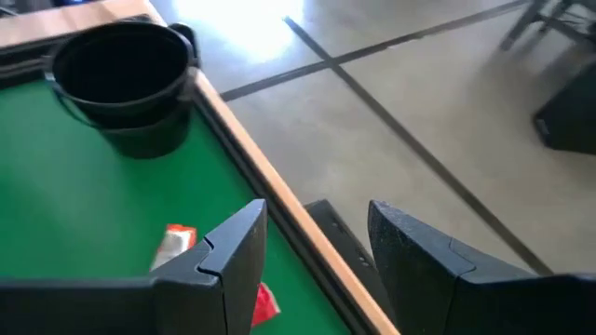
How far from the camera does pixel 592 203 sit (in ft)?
5.04

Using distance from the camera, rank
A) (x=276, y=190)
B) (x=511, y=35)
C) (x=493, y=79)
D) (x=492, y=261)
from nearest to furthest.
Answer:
1. (x=492, y=261)
2. (x=276, y=190)
3. (x=493, y=79)
4. (x=511, y=35)

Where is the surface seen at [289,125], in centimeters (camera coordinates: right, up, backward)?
(-3.7, 21.1, -156.7)

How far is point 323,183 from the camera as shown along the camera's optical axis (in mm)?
1391

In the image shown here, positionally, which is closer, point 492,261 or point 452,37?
point 492,261

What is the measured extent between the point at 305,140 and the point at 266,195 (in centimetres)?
115.8

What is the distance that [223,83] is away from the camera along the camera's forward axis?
1.69 meters

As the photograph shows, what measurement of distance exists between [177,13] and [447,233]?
210.7 centimetres

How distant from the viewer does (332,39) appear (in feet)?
6.82

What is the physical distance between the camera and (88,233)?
335 mm

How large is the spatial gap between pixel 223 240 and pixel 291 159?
1370 millimetres

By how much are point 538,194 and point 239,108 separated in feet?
5.25

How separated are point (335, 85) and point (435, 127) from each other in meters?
0.62

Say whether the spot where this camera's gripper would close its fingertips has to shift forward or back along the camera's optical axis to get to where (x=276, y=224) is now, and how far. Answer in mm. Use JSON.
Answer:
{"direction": "forward", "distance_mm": 260}

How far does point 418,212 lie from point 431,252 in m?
1.42

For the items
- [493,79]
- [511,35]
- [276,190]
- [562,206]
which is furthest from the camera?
[511,35]

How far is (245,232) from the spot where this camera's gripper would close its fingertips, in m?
0.04

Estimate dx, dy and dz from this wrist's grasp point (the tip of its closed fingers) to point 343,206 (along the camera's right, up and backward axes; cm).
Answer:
(19.6, -15.9, -122.7)

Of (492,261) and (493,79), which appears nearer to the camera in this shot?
(492,261)

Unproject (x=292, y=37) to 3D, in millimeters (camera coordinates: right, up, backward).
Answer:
(-23, 864, -2030)

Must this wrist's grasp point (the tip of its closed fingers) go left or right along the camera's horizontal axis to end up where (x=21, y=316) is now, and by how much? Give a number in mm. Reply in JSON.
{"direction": "left", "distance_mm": 43}

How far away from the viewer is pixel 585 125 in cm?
156.5

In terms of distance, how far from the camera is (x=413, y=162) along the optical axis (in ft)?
5.05

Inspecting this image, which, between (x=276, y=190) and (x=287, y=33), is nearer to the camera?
(x=276, y=190)

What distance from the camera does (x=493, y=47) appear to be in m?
2.27

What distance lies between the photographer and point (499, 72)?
83.06 inches

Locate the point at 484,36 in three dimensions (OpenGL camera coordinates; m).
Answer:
(1.489, 1.021, -2.363)
